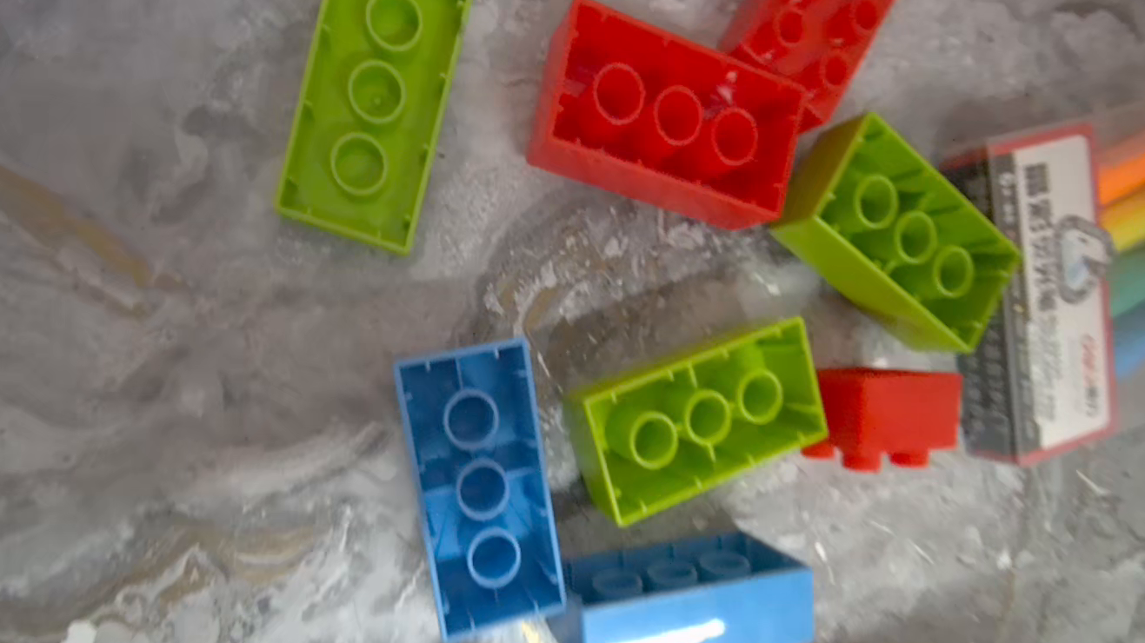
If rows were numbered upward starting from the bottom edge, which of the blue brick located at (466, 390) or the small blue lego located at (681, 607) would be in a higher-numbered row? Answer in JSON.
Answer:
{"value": "the blue brick"}
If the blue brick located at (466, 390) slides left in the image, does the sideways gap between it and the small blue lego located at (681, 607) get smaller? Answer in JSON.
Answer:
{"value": "no"}
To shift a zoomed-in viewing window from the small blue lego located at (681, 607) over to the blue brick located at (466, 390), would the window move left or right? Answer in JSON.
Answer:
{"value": "left"}
